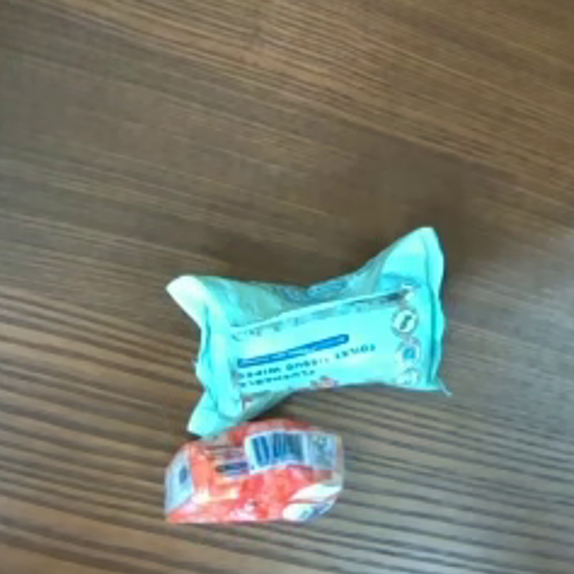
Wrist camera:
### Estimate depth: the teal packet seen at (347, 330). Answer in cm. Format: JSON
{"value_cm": 34}

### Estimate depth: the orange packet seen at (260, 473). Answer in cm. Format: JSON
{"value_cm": 33}

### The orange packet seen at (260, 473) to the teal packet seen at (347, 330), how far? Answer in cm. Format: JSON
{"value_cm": 7}

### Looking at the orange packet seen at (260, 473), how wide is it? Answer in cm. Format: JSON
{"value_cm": 4}

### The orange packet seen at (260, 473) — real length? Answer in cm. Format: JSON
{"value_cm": 7}

